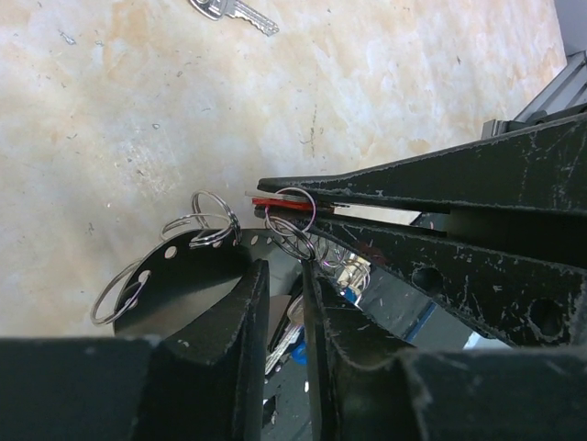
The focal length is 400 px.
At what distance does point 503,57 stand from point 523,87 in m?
0.052

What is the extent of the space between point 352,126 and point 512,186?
174 mm

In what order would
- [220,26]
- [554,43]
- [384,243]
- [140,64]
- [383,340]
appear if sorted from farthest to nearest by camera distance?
[554,43]
[220,26]
[140,64]
[384,243]
[383,340]

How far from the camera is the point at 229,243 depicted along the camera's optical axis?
5.19 inches

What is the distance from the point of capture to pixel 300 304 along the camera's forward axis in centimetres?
19.0

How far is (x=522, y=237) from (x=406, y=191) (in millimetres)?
33

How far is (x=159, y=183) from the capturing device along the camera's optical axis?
0.176 meters

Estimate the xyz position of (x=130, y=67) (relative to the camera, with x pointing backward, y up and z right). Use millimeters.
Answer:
(-170, 66, -71)

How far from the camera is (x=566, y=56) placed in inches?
22.91

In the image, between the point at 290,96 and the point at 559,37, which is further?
the point at 559,37

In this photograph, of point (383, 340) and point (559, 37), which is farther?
point (559, 37)

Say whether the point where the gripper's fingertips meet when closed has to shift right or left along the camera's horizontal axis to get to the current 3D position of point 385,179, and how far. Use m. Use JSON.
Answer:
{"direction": "right", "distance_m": 0.031}

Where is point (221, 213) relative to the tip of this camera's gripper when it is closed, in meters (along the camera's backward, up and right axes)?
(-0.045, 0.023, -0.033)

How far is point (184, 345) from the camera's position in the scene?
7.4 centimetres

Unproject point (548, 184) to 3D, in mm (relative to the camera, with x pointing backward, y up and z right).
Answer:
(-85, 8, 55)

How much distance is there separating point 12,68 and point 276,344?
0.521ft

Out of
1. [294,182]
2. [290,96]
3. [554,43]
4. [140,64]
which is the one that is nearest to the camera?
[294,182]

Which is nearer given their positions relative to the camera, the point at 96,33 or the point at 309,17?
the point at 96,33

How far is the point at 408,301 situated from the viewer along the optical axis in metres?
0.285

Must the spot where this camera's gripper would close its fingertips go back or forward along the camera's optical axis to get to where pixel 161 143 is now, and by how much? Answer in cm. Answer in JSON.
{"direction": "forward", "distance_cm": 2.8}

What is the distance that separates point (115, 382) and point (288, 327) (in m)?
0.161

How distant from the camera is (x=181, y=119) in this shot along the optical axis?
0.184 meters

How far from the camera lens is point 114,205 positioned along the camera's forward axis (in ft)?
0.537

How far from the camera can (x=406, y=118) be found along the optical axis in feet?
0.972

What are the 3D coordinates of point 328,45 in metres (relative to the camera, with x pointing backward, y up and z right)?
(-0.248, 0.109, 0.022)

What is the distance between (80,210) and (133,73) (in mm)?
64

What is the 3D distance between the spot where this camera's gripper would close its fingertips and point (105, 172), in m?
0.086
